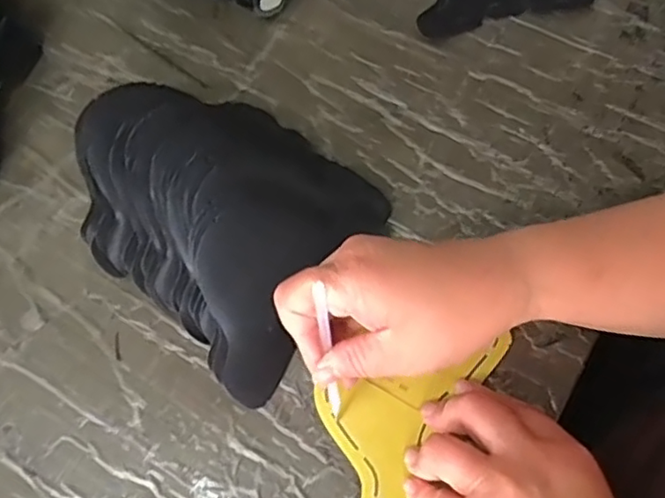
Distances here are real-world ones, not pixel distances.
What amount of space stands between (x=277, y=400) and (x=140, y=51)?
0.29 m

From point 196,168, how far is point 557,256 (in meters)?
0.21

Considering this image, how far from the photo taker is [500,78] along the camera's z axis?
448mm

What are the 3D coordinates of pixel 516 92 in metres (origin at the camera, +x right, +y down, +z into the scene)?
(0.136, -0.115, 0.440)

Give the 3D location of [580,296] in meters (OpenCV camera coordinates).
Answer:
(0.124, 0.023, 0.301)

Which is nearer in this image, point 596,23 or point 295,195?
point 295,195

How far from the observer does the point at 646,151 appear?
41.4 centimetres

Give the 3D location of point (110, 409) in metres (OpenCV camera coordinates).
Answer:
(-0.129, 0.094, 0.377)

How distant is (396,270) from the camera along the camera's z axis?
291 millimetres

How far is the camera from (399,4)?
0.48m

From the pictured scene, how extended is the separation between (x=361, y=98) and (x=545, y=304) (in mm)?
223

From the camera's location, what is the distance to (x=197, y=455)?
36.3 cm

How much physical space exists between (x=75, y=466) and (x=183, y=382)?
0.07 meters

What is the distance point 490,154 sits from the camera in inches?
16.66

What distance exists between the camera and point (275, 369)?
37.5 centimetres

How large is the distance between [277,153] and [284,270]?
79 millimetres

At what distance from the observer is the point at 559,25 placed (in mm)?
462

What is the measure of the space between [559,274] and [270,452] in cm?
19.0

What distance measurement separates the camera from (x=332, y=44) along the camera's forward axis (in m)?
0.47
